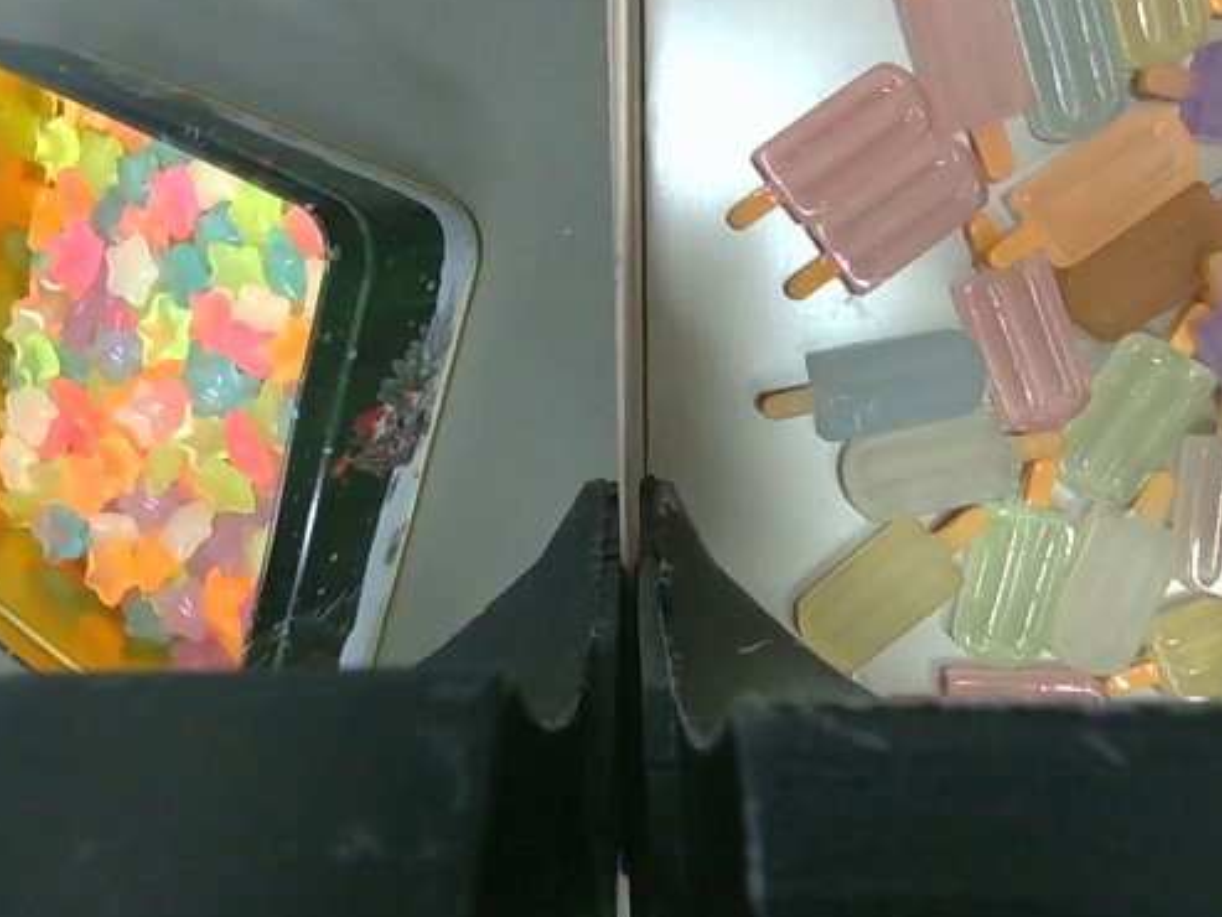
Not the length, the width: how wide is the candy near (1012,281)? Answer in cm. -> Around 1.4 cm
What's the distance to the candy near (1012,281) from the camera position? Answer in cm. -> Around 15.0 cm
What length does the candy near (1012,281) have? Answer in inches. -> Around 1.1 in
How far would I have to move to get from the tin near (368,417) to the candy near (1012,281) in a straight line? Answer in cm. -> Around 15.5 cm
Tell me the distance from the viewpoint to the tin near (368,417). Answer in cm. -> Around 24.0 cm
